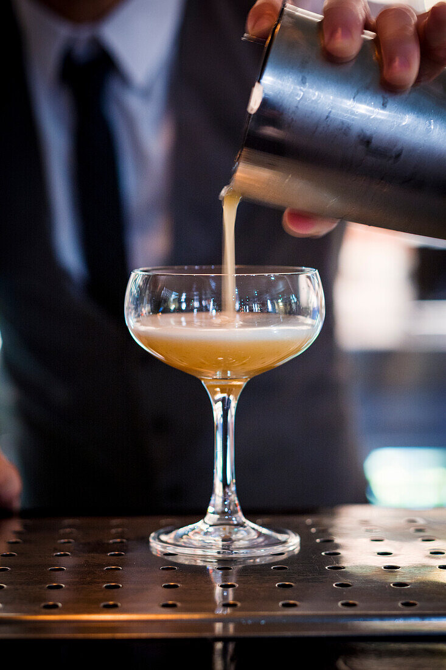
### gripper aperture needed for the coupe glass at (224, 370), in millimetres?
It measures about 87 millimetres.

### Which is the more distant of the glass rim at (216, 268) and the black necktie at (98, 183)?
the black necktie

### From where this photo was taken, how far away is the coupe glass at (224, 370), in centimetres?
I'd estimate 59.9 centimetres.

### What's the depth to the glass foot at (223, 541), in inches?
Somewhere near 22.3 inches.

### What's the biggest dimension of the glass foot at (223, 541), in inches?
It comes to about 2.9 inches.

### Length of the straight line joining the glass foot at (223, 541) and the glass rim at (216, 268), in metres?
0.141 metres or so.

